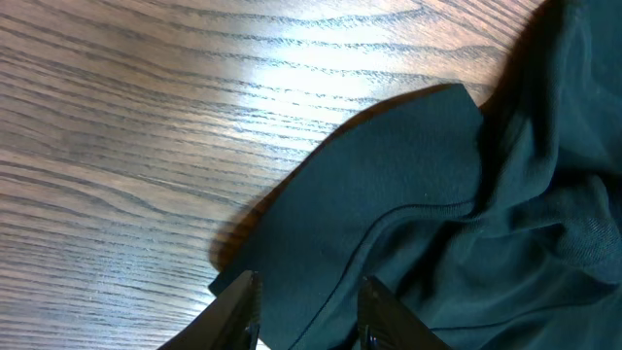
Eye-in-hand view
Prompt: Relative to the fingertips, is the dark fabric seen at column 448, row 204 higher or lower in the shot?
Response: higher

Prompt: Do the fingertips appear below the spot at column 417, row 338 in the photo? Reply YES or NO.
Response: NO

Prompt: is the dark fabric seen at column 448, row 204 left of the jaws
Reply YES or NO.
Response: NO

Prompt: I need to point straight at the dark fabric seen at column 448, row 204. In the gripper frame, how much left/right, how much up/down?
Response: right 0.078 m, down 0.020 m

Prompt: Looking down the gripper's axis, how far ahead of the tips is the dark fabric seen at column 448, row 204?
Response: 0.081 m

